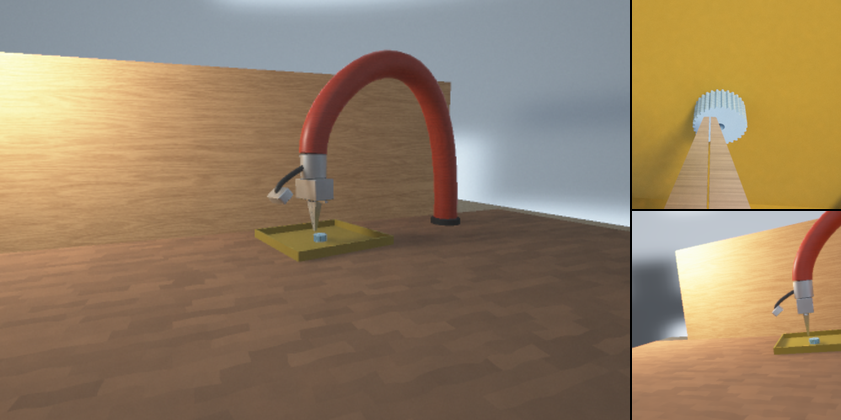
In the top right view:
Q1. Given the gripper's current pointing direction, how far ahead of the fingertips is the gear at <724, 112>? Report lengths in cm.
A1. roughly 1.3 cm

